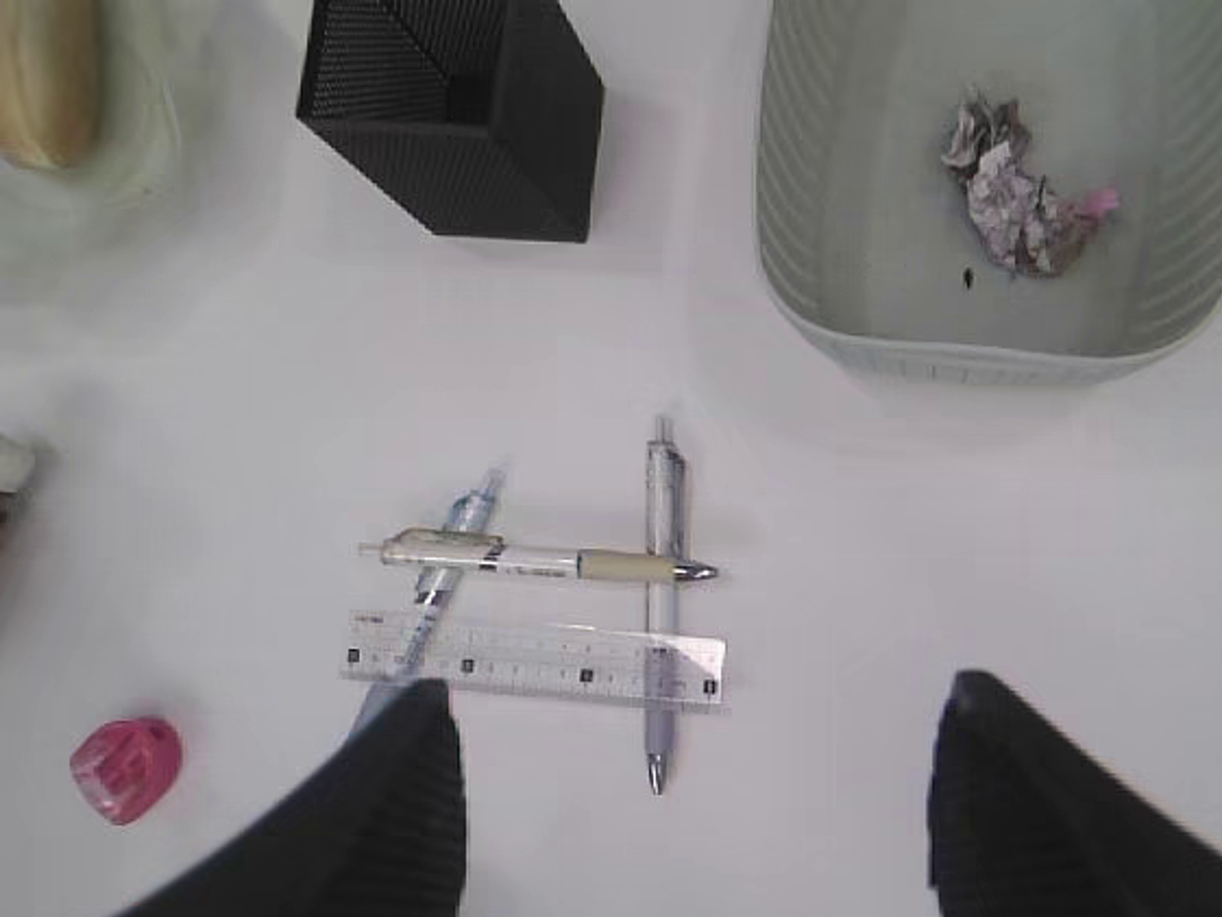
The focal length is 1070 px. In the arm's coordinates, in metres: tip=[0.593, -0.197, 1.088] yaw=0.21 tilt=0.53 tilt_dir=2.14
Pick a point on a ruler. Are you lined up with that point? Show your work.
Ruler: at (637, 669)
Where the gripper would land: (832, 596)
Offset right in the picture: about -0.077 m
Offset up in the picture: about -0.029 m
Picture right, in the arm's axes = (cos(yaw), sin(yaw)) = (cos(0.21), sin(0.21)) = (0.978, 0.208)
Picture up, in the arm's axes = (-sin(yaw), cos(yaw)) = (-0.208, 0.978)
Move = offset right * picture right + offset up * picture up = -0.077 * (0.978, 0.208) + (-0.029) * (-0.208, 0.978) = (-0.069, -0.044) m
New position = tip + move = (0.593, -0.197) + (-0.069, -0.044) = (0.524, -0.241) m
Length of the move = sqrt((-0.069)^2 + (-0.044)^2) = 0.082 m
Lined up (within 0.02 m)? 0.082 >= 0.02, so no
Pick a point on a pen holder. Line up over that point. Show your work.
Pen holder: at (462, 103)
Where the gripper would land: (832, 596)
Offset right in the picture: about -0.158 m
Offset up in the picture: about 0.215 m
Picture right, in the arm's axes = (cos(yaw), sin(yaw)) = (cos(0.21), sin(0.21)) = (0.978, 0.208)
Picture up, in the arm's axes = (-sin(yaw), cos(yaw)) = (-0.208, 0.978)
Move = offset right * picture right + offset up * picture up = -0.158 * (0.978, 0.208) + 0.215 * (-0.208, 0.978) = (-0.199, 0.177) m
New position = tip + move = (0.593, -0.197) + (-0.199, 0.177) = (0.394, -0.020) m
Length of the move = sqrt((-0.199)^2 + 0.177^2) = 0.266 m
Lined up to begin with (within 0.02 m)? 0.266 >= 0.02, so no
